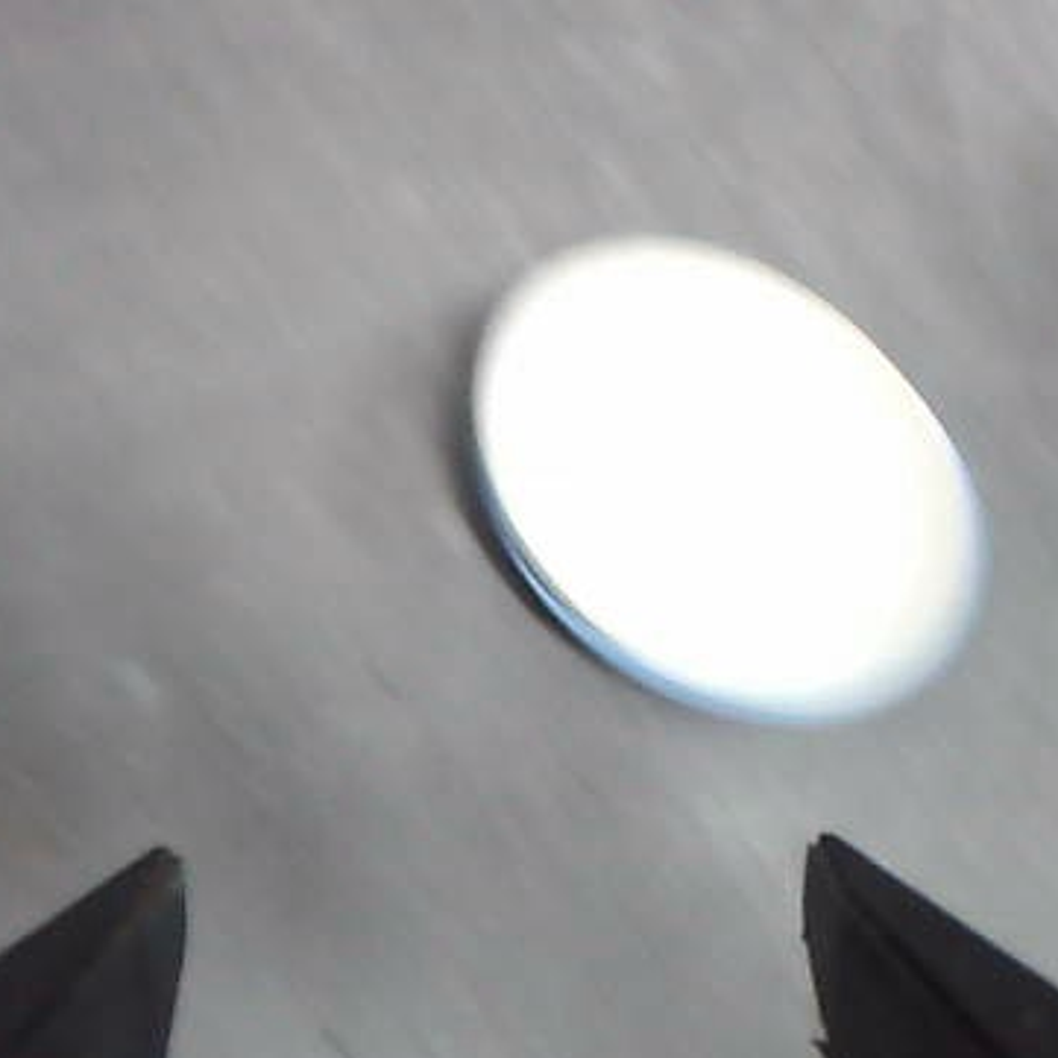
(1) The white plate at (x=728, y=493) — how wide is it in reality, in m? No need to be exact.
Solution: Approx. 0.22 metres.
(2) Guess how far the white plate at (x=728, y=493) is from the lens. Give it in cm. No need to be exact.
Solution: Approx. 53 centimetres.
